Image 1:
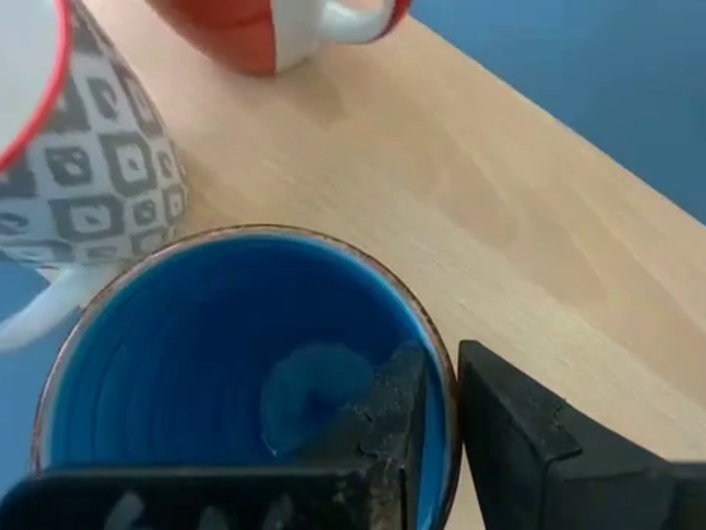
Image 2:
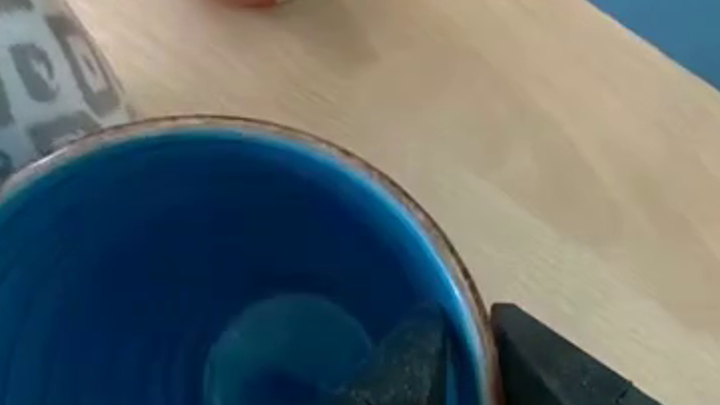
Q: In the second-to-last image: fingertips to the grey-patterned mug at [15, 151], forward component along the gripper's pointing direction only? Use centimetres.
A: 1.1
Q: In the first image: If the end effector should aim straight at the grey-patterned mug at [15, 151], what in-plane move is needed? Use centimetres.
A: left 9.3, then up 4.5
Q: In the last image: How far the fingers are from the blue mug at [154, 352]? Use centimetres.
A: 7.7
